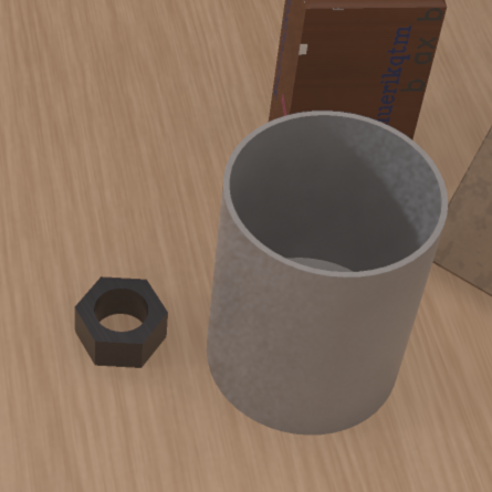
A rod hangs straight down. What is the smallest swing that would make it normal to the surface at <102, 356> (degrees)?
90
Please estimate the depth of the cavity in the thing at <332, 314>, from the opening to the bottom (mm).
40
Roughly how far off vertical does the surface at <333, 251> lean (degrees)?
0
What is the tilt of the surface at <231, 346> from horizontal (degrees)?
90
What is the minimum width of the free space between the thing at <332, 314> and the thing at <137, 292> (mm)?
8
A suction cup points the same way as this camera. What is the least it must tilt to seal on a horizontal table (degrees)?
40
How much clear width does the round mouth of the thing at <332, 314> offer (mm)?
37
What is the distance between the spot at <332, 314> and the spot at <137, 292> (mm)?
52
